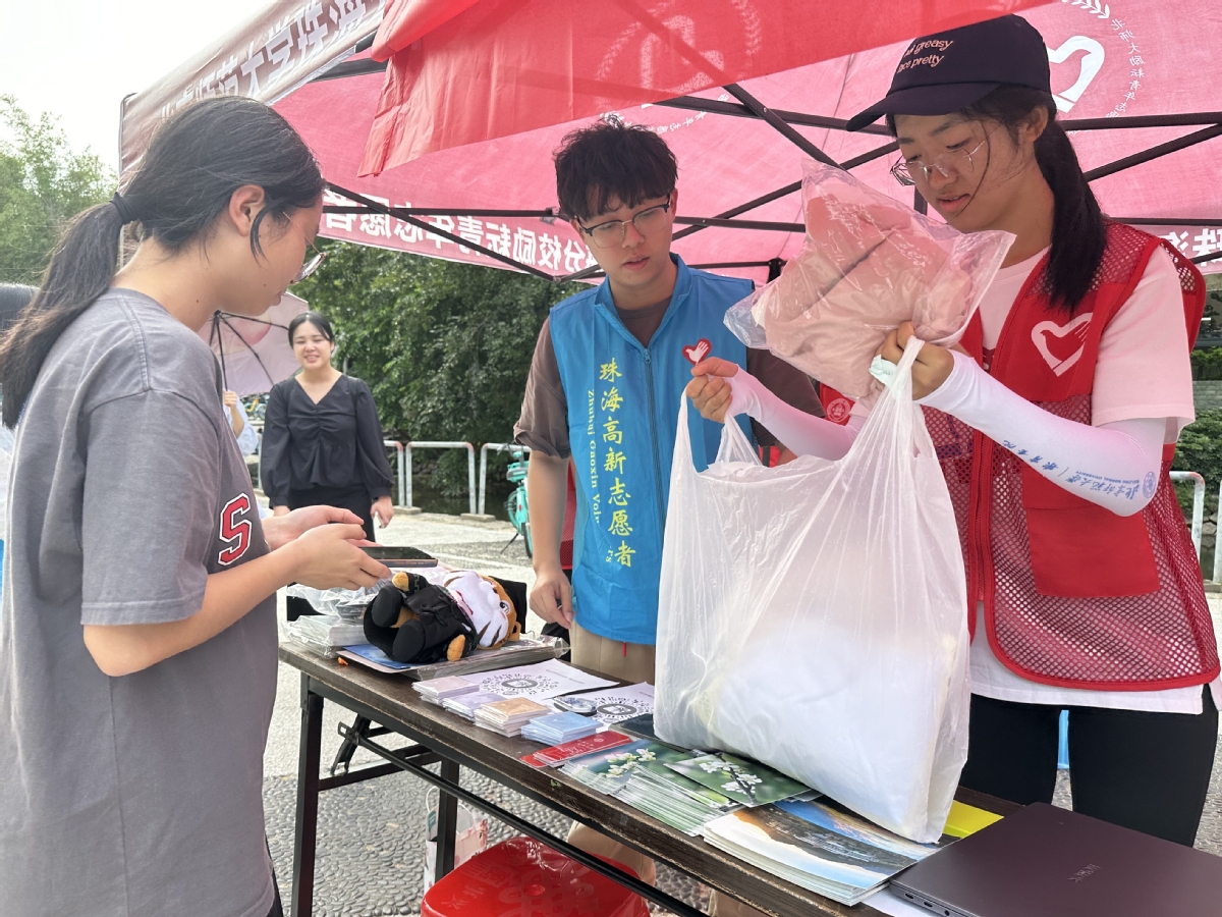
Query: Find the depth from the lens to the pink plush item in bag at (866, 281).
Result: Approximately 129.1 centimeters.
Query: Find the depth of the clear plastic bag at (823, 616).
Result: Approximately 126.7 centimeters.
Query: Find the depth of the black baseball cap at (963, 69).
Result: Approximately 140.0 centimeters.
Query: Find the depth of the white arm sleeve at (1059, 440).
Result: Approximately 123.7 centimeters.
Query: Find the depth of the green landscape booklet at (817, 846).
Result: Approximately 118.6 centimeters.
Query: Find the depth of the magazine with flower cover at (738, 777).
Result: Approximately 134.1 centimeters.
